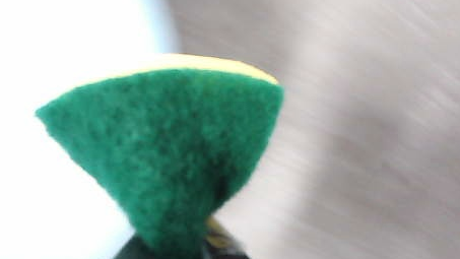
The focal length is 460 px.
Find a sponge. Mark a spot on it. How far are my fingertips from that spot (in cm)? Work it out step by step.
Where the fingertips would meet: pixel (178, 221), depth ~ 13.4 cm
Sponge: pixel (172, 134), depth ~ 9.7 cm
Ahead = object depth - fingertip depth = 9.7 - 13.4 = -3.7 cm
Right of the fingertips ~ -0.1 cm
Down from the fingertips ~ -2.6 cm
Distance = sqrt(ahead**2 + right**2 + down**2) = sqrt((-3.7)**2 + (-0.1)**2 + (-2.6)**2) = 4.5 cm
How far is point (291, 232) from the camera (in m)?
0.24
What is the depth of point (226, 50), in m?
0.28
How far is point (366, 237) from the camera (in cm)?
22.9
